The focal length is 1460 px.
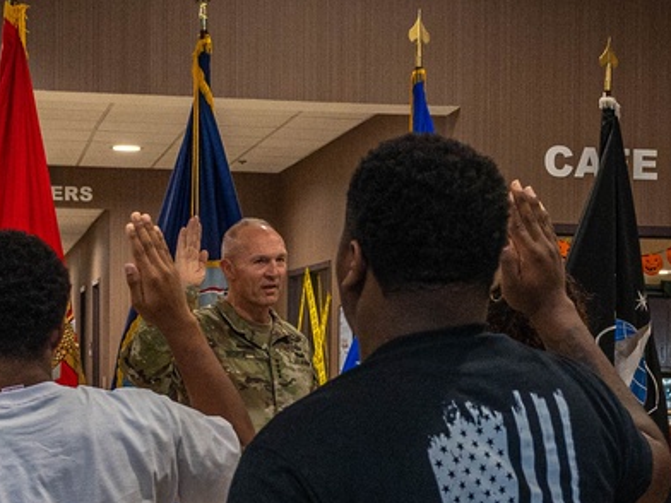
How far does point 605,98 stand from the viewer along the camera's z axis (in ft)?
16.1

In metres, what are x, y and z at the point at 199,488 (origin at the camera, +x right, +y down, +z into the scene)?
(-0.19, 0.33, 2.05)

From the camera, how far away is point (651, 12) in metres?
7.07

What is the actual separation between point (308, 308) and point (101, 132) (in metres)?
1.66

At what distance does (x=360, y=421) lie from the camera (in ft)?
4.04

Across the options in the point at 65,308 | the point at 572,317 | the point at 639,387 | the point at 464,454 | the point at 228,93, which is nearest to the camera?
the point at 464,454

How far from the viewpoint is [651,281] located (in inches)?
326

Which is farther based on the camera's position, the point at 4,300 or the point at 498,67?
the point at 498,67

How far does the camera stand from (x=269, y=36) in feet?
22.3

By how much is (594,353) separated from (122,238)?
9.62m

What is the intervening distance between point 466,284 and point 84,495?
0.76 metres

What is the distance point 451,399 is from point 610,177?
333 cm

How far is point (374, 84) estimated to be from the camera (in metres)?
6.89

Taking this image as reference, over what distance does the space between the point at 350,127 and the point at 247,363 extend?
4541 millimetres

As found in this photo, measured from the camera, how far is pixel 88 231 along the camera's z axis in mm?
13278

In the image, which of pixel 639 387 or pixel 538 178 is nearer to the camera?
pixel 639 387

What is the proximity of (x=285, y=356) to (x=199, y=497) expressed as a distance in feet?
7.23

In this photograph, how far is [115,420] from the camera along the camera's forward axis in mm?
1952

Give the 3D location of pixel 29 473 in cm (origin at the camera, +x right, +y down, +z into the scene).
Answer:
(-38, 28, 185)

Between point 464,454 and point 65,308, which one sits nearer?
point 464,454

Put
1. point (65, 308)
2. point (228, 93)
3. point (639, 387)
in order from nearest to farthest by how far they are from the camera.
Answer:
point (65, 308) < point (639, 387) < point (228, 93)

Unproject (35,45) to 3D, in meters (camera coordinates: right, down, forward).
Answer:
(-1.30, -0.89, 6.57)

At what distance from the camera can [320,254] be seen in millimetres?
9541
